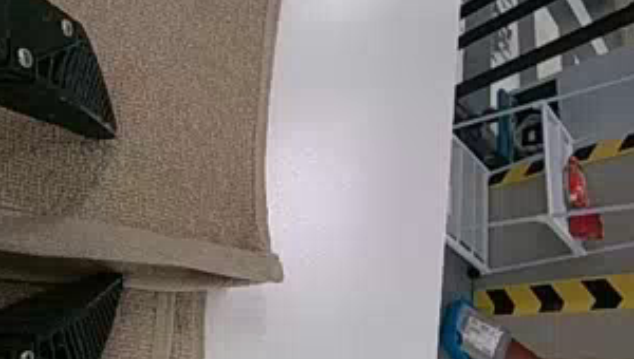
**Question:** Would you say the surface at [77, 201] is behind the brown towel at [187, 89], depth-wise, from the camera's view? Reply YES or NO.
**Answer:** NO

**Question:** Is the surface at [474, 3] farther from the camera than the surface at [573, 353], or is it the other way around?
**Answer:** surface at [573, 353]

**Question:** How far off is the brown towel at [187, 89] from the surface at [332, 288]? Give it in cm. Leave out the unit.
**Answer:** 14.8

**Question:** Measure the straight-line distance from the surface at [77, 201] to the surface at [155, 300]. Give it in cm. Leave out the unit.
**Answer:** 5.5

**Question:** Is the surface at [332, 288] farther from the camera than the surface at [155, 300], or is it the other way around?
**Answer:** surface at [332, 288]

